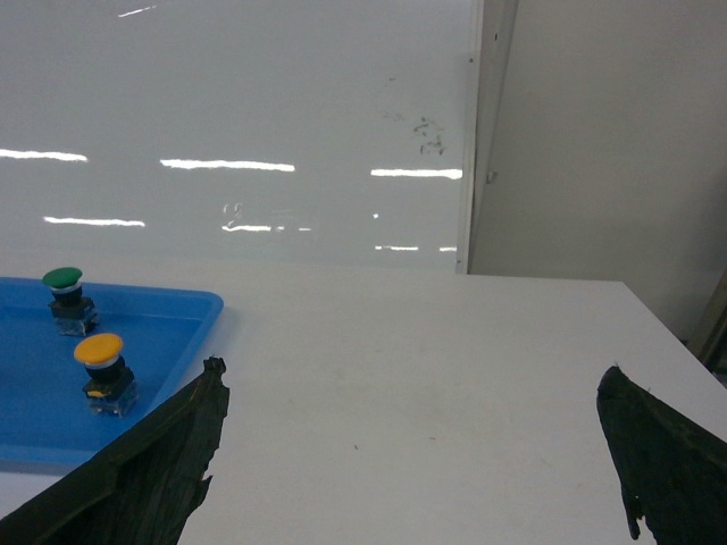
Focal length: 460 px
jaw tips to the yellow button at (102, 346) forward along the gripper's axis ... 24 cm.
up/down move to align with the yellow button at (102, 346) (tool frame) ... Down by 18 cm.
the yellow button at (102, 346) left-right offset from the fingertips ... Left by 25 cm.
